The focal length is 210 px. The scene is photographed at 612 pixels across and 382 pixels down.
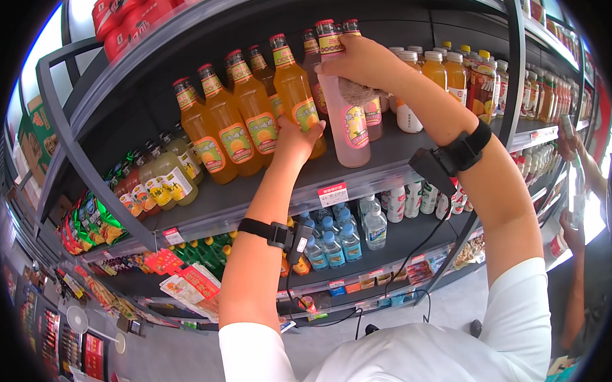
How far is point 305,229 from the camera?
1.093 ft

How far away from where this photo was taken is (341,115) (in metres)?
0.308

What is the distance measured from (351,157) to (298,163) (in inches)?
4.19

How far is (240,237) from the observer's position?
0.281 meters

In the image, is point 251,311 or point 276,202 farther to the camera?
point 276,202

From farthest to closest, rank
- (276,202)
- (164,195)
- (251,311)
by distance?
(164,195) > (276,202) > (251,311)

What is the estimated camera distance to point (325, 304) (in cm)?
88.5

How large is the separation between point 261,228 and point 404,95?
0.834ft

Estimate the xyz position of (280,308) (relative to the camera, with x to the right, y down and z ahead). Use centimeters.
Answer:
(-11.8, 53.2, 82.0)

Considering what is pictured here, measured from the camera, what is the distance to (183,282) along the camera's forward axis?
0.464m

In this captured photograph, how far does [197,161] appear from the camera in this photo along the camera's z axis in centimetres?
50.6

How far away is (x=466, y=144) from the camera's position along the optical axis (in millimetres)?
167

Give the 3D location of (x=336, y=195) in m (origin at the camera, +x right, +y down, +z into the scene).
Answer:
(0.054, 0.008, 0.364)

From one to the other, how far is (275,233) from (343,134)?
0.193 metres

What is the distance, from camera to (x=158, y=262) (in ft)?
1.325

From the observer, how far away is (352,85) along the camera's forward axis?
0.764ft

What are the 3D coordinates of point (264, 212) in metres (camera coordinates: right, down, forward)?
(-0.061, 0.031, 0.296)

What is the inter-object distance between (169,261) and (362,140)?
0.523 meters

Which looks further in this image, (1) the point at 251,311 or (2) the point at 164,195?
(2) the point at 164,195

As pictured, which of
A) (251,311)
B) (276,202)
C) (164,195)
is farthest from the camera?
(164,195)

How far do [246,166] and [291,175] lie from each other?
0.576 ft

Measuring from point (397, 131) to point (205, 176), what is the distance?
50.4 centimetres
